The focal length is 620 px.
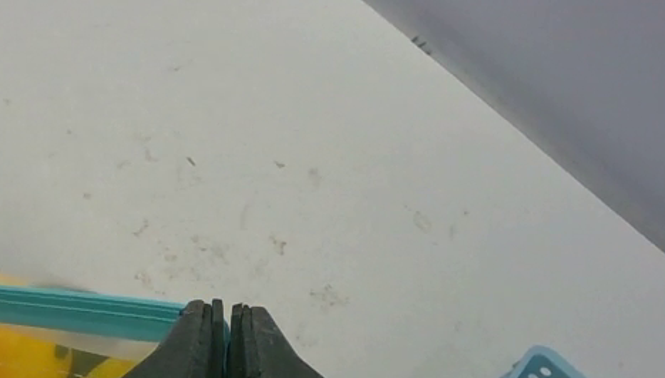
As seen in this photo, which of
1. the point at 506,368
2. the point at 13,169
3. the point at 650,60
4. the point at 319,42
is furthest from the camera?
the point at 319,42

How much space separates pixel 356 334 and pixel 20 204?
33.0 cm

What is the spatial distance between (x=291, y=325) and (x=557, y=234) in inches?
13.13

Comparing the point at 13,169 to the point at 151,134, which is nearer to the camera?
the point at 13,169

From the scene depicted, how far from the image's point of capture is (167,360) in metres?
0.10

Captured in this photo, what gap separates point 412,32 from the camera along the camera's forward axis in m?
0.84

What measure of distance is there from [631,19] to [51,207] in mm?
607

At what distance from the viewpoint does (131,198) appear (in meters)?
0.57

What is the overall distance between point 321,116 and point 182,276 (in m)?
0.26

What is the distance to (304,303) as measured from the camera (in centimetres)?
56.9

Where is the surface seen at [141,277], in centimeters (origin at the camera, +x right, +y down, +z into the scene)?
(-17.0, 7.8, 53.0)

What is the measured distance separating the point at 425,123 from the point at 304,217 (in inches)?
8.37

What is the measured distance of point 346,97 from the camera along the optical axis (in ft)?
2.41

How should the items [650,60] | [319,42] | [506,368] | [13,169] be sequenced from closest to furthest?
[13,169] → [506,368] → [650,60] → [319,42]

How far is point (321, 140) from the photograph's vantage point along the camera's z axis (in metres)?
0.69

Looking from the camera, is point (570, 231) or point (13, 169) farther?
point (570, 231)

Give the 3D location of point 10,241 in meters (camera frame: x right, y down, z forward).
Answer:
(-0.283, 0.045, 0.508)

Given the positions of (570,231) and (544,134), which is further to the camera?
(544,134)

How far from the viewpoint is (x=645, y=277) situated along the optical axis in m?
0.72

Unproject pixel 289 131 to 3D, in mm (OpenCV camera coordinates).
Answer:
(-48, -61, 679)

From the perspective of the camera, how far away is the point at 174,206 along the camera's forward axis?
582 millimetres

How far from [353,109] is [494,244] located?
8.46 inches

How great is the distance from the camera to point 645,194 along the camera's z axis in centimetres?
77.5
